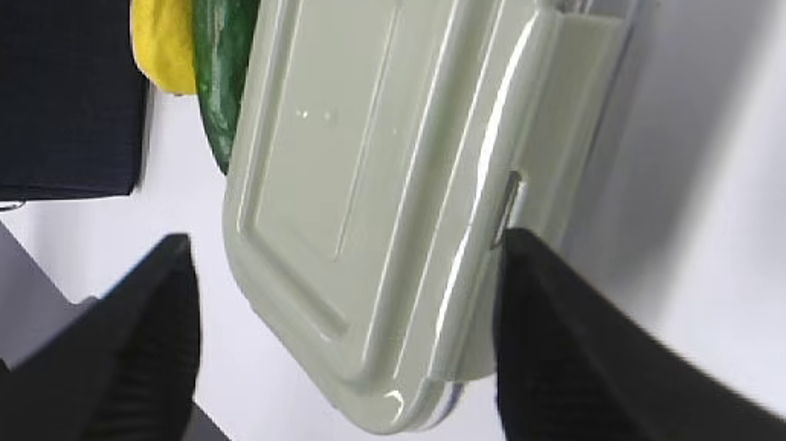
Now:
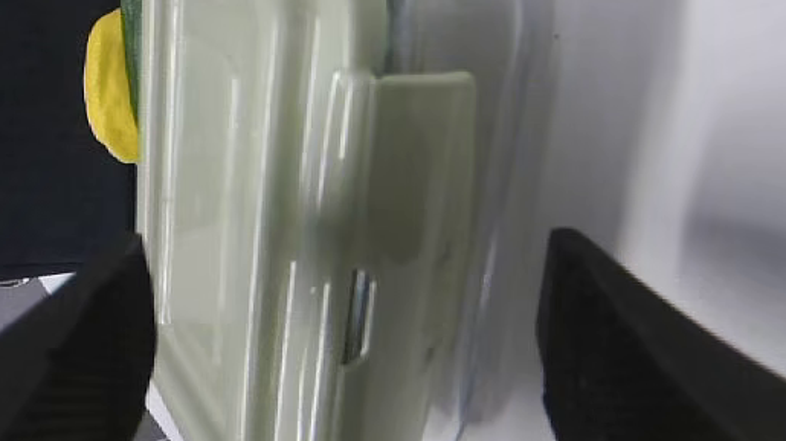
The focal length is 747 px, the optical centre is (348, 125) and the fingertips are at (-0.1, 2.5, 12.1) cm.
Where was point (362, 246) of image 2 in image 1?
[521, 153]
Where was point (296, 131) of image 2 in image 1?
[474, 54]
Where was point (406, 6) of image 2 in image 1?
out of view
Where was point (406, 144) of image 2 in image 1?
[570, 71]
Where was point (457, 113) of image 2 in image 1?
[605, 51]
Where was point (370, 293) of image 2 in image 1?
[518, 192]
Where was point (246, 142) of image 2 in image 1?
[410, 62]
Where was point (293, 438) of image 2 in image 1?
[431, 312]
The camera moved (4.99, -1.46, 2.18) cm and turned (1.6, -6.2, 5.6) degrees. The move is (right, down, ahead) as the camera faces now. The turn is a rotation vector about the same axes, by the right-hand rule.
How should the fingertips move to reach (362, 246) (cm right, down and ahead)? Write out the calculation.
Match in image 1: (521, 153)
Lens distortion: small
With the camera's turn undone = (521, 153) rotated by (-1.6, 6.2, -5.6) degrees = (612, 154)
Parallax in x = 612 - 362 = 250 px
Pixels from centre = 612 - 348 = 264 px
Depth = (focal length × move right - pixels from centre × move ahead) / parallax = (747 × 4.99 - 264 × 2.18) / 250 = (3727.53 - 575.52) / 250 = 3152.01 / 250 = 12.6 cm
Right of the camera = (x - centre x) × depth / focal length = (362 - 348) × 12.6 / 747 = 0.2 cm
Down from the camera = (y - centre y) × depth / focal length = (246 - 125) × 12.6 / 747 = 2.0 cm
From the fingertips = (right, down, depth) - fingertips = (0.2, 2.0, 12.6) - (-0.1, 2.5, 12.1) = (0.3, -0.5, 0.5) cm
Between the fingers? maybe
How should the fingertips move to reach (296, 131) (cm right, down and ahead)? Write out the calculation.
Match in image 1: (474, 54)
Lens distortion: small
With the camera's turn undone = (474, 54) rotated by (-1.6, 6.2, -5.6) degrees = (552, 57)
Parallax in x = 552 - 296 = 256 px
Pixels from centre = 552 - 348 = 204 px
Depth = (focal length × move right - pixels from centre × move ahead) / parallax = (747 × 4.99 - 204 × 2.18) / 256 = (3727.53 - 444.72) / 256 = 3282.81 / 256 = 12.8 cm
Right of the camera = (x - centre x) × depth / focal length = (296 - 348) × 12.8 / 747 = -0.9 cm
Down from the camera = (y - centre y) × depth / focal length = (131 - 125) × 12.8 / 747 = 0.1 cm
From the fingertips = (right, down, depth) - fingertips = (-0.9, 0.1, 12.8) - (-0.1, 2.5, 12.1) = (-0.8, -2.4, 0.7) cm
Between the fingers? no
